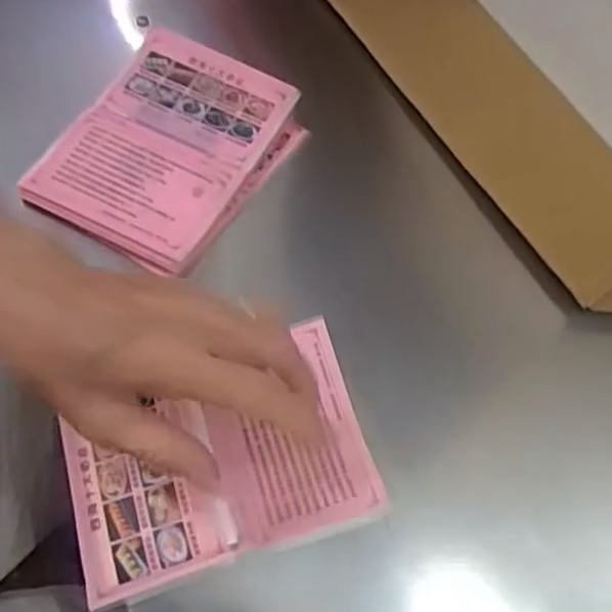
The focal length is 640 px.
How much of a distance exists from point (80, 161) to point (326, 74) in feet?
0.78

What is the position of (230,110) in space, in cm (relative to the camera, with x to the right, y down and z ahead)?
(-5.3, -13.9, 45.6)

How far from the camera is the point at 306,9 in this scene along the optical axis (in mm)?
550

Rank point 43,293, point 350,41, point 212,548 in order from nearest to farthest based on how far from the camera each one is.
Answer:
point 43,293
point 212,548
point 350,41

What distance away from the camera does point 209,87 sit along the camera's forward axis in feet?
1.51

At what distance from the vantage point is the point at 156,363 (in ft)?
0.85

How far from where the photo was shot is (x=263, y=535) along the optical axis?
34.0cm

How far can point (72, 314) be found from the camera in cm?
26.6

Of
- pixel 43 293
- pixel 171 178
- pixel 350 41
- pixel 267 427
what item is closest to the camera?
pixel 43 293

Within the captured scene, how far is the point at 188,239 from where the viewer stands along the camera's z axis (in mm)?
411

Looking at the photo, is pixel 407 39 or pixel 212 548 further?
pixel 407 39

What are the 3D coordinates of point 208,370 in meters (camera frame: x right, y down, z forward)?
(-0.040, 0.027, 0.264)

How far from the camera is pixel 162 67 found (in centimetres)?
46.6

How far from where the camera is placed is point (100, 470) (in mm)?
344

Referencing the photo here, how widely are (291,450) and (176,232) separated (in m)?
0.15

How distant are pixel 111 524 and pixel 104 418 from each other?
0.09m

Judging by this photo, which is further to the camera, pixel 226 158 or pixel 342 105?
pixel 342 105

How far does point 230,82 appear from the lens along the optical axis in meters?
0.46

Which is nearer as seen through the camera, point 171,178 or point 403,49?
point 171,178

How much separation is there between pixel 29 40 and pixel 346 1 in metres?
0.27

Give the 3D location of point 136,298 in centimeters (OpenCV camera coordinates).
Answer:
(-7.2, -0.3, 27.2)

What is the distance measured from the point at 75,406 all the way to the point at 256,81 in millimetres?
287

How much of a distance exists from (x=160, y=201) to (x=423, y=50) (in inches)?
10.41
